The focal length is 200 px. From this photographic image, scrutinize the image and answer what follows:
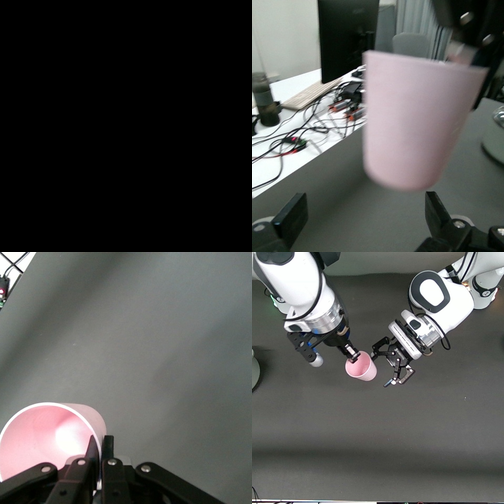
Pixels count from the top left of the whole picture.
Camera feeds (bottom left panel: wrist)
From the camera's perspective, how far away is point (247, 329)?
514 millimetres

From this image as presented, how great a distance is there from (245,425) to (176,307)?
362mm

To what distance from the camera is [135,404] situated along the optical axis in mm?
586

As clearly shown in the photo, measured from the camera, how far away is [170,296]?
1.702 feet

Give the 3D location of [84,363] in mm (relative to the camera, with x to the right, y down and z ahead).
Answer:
(-121, -43, 580)

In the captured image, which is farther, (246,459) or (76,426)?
(246,459)

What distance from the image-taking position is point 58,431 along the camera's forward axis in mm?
199

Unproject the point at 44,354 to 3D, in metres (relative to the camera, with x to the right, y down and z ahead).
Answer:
(-0.243, -0.070, 0.589)

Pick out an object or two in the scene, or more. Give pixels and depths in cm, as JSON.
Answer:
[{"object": "cup", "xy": [44, 441], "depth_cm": 18.2}]

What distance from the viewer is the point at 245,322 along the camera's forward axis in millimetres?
511

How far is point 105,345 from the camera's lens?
0.56 metres

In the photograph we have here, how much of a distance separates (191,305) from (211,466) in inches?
17.62

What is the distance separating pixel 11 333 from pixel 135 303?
377 millimetres

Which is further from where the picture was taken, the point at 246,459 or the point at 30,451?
the point at 246,459

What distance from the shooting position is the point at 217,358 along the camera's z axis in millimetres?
535

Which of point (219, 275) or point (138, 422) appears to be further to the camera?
point (138, 422)

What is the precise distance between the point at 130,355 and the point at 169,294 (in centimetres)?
18.3

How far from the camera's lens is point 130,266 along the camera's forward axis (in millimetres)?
516
